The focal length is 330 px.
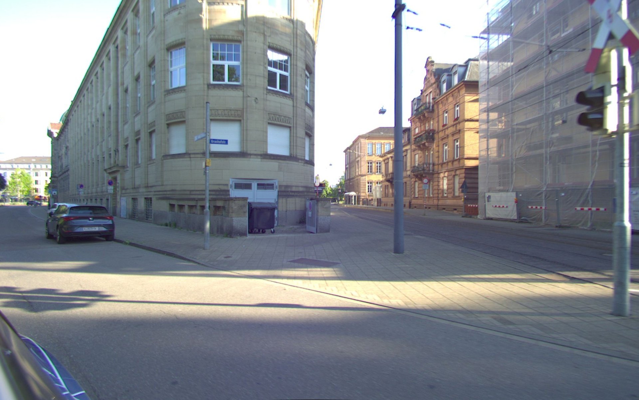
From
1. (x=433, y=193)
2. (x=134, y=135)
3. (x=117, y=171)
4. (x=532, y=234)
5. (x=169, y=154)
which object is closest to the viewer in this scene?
(x=532, y=234)

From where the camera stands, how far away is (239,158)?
1801cm

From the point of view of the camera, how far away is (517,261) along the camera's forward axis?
793cm

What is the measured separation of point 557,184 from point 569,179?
1822 millimetres

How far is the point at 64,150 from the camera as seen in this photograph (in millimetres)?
64967

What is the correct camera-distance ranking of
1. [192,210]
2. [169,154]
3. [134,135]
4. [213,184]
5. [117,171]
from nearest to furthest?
[192,210] → [213,184] → [169,154] → [134,135] → [117,171]

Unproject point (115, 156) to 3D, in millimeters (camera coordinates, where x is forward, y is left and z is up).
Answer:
(28157, 16857, 3504)

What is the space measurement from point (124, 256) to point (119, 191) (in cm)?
1974

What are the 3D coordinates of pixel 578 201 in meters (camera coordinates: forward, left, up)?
(18.93, -15.03, -0.14)

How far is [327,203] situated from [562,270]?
28.4 ft

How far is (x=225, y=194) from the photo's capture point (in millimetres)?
17833

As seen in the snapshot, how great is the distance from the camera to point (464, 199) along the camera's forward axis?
91.9ft

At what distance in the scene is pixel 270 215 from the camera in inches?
604

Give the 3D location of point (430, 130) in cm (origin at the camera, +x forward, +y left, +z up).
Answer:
(3812, -1327, 765)

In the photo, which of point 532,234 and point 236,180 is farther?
point 236,180

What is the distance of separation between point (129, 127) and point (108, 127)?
925 centimetres

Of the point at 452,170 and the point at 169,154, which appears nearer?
the point at 169,154

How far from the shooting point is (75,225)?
1171cm

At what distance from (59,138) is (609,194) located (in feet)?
298

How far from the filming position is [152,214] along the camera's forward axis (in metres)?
20.0

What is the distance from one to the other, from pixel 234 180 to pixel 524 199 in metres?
18.0

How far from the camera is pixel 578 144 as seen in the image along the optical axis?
17210 mm

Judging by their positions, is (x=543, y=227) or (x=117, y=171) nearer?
(x=543, y=227)
